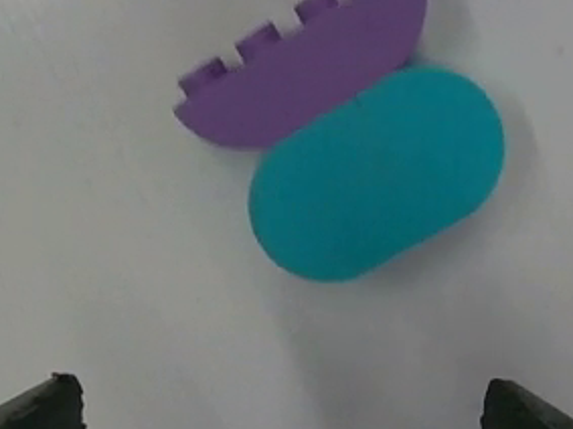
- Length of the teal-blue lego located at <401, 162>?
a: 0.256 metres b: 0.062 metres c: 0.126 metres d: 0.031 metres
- b: 0.062 metres
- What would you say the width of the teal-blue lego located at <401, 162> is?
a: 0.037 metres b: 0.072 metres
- a: 0.037 metres
